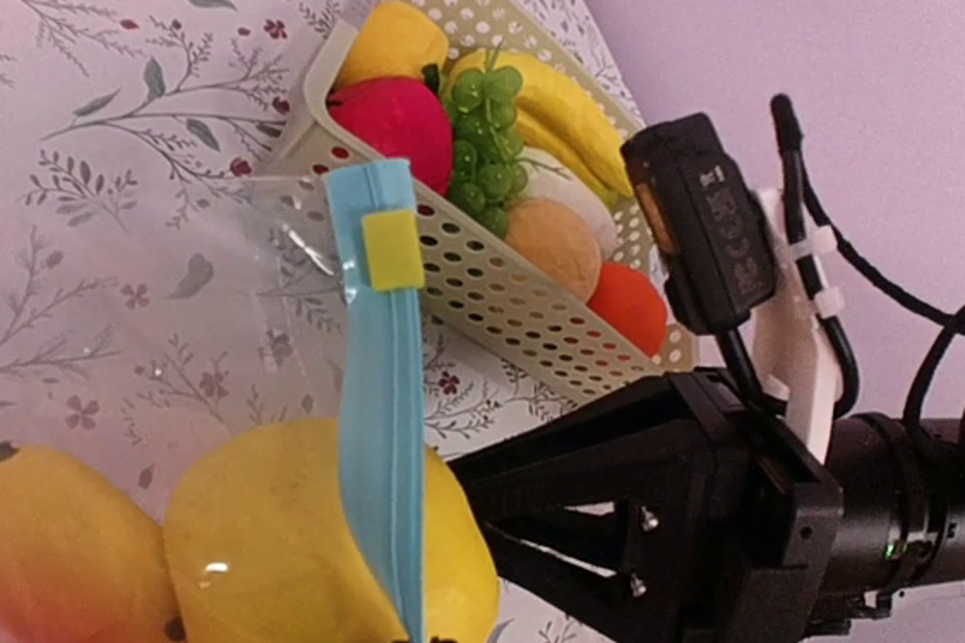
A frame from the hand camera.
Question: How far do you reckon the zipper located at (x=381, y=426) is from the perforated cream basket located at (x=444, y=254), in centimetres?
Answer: Somewhere around 18.7 centimetres.

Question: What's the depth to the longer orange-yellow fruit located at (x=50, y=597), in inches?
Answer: That's 4.9 inches.

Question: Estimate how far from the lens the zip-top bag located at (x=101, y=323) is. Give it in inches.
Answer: About 8.4 inches.

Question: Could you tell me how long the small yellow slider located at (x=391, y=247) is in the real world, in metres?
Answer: Roughly 0.013 metres at its longest.

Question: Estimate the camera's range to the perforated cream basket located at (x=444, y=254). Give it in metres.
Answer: Estimated at 0.269 metres.

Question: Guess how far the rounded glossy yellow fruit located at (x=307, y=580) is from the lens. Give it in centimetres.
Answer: Depth: 11.5 centimetres.

